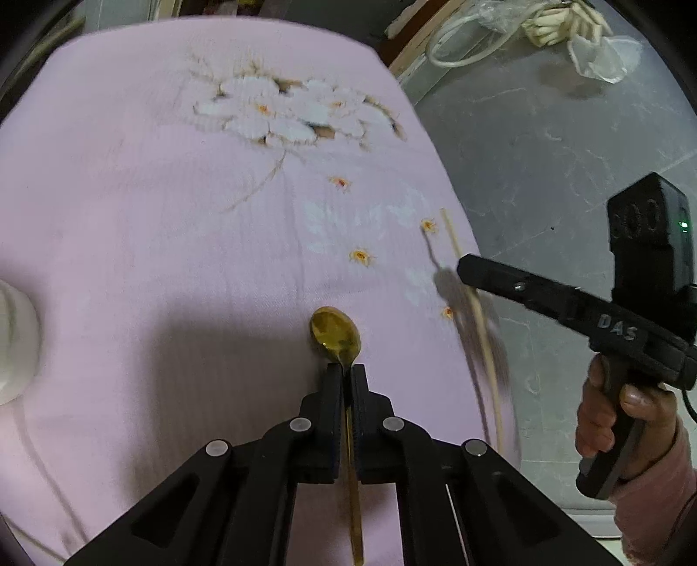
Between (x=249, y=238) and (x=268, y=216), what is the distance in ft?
0.056

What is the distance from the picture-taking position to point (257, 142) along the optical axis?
0.142 m

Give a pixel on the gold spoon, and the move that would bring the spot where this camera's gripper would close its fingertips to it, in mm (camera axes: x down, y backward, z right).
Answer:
[336,333], offset (-20, 3, -3)

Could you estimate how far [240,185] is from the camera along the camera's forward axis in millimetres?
127

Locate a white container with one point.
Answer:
[15, 340]

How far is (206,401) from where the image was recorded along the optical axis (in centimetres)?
9.5

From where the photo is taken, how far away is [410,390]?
0.459 feet

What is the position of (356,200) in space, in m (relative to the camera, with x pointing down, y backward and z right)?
(-0.065, -0.159, 0.008)

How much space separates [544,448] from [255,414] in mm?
777

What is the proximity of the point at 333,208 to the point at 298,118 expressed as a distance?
0.091m

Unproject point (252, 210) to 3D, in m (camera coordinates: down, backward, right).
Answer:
(-0.047, -0.127, -0.047)

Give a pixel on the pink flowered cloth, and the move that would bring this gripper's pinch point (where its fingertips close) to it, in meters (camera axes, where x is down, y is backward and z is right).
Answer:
(153, 209), offset (-0.082, 0.027, -0.095)

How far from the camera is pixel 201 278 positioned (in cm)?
10.7

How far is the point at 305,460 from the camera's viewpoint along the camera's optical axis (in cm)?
6.7

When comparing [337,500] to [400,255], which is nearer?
[337,500]

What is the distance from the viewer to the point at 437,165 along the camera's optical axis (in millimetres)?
231

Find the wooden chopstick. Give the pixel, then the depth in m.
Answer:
(479, 322), 0.183 m

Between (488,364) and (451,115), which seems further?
(451,115)

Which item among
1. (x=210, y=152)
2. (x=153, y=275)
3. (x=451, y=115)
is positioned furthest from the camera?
(x=451, y=115)

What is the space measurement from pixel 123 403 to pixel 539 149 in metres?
0.768

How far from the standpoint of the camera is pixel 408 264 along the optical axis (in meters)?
0.164
